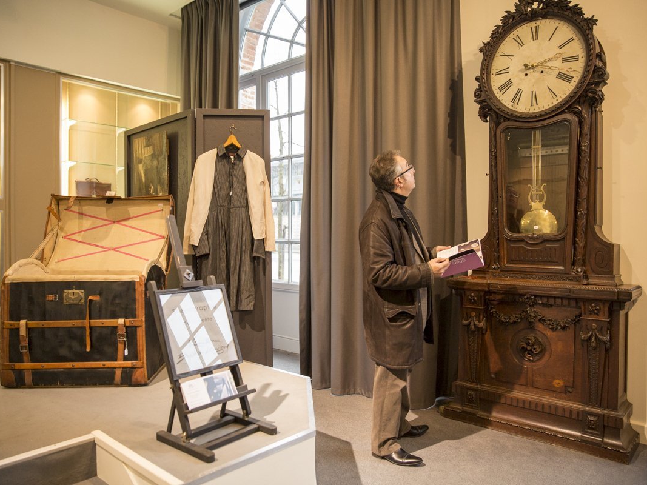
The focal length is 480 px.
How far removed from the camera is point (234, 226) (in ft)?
10.0

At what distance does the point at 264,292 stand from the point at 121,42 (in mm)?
3259

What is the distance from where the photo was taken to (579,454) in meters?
2.33

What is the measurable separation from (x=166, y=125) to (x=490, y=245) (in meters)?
2.45

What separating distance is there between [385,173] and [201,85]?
3121 mm

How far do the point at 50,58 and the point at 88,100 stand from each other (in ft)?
1.59

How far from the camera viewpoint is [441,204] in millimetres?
3035

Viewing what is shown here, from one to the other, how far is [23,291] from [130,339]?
19.3 inches

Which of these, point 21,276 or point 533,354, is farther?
point 533,354

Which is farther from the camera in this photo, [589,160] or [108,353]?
[589,160]

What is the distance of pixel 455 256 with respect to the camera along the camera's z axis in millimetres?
2165

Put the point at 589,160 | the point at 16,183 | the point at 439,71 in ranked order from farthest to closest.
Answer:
the point at 16,183
the point at 439,71
the point at 589,160

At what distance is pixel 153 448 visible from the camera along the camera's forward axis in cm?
137

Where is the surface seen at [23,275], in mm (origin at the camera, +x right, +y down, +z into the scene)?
(-1273, 140, 2011)

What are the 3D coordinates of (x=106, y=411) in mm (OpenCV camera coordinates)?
(-782, 610, 1717)

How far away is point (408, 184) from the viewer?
7.55 feet

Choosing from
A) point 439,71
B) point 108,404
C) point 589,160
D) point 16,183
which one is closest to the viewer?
point 108,404

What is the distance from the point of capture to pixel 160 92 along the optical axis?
5072 millimetres

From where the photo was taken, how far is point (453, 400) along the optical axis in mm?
2874

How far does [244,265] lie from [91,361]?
1.18 meters

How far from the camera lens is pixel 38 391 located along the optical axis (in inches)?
77.4

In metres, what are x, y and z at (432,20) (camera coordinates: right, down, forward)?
(0.69, -1.41, 3.08)
